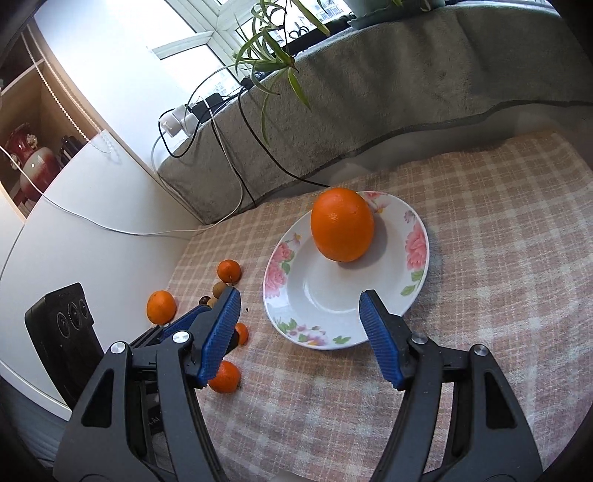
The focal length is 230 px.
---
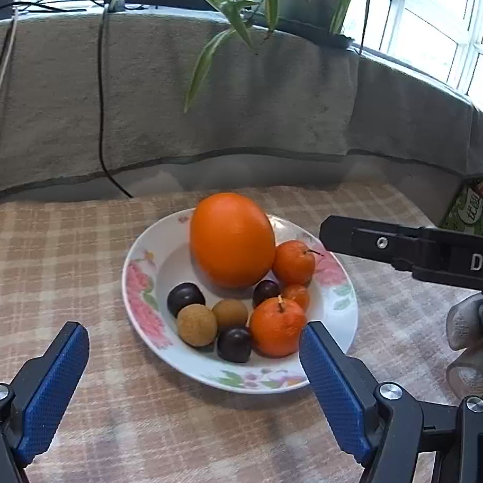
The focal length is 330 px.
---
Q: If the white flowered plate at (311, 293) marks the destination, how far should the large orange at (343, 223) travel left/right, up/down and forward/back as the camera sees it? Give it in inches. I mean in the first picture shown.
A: Left: 1.0 in, down: 2.9 in, forward: 1.4 in.
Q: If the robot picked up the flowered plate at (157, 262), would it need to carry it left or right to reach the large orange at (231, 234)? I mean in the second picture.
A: Right.
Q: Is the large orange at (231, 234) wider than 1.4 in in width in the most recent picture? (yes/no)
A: Yes.
